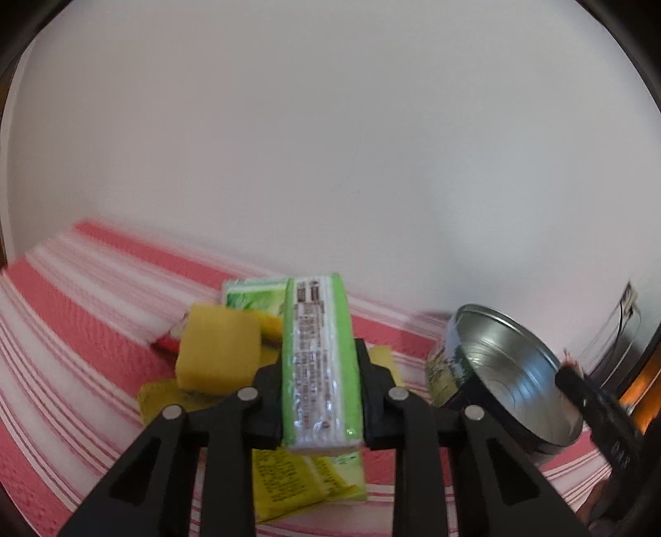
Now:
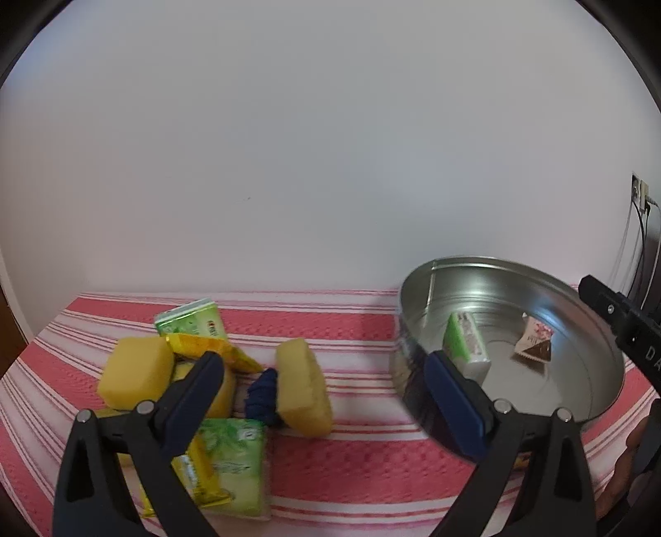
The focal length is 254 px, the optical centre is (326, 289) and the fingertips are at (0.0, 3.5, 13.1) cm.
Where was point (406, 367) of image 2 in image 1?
[455, 385]
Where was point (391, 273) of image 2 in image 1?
[425, 300]
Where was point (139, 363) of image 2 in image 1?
[232, 342]
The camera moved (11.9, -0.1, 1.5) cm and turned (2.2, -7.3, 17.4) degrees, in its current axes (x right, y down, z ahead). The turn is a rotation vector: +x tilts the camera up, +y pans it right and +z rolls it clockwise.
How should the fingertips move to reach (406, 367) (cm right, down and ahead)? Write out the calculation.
Same point in image 1: (455, 385)
Lens distortion: too large to triangulate
Estimated depth ~ 18.1 cm
Right of the camera ~ 6.2 cm
Down from the camera ~ 5.9 cm
Offset = (right, down, depth) - fingertips = (6.2, 5.9, 18.1) - (0.0, 3.5, 13.1) = (6.2, 2.4, 5.0) cm
Would the fingertips close on that exact spot? no
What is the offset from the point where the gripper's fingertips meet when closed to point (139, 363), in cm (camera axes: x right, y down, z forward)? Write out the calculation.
Same point in image 1: (232, 342)
Lens distortion: too large to triangulate
Estimated depth ~ 15.5 cm
Right of the camera ~ -14.8 cm
Down from the camera ~ 5.9 cm
Offset = (right, down, depth) - fingertips = (-14.8, 5.9, 15.5) - (0.0, 3.5, 13.1) = (-14.8, 2.4, 2.4) cm
Would the fingertips close on that exact spot? no
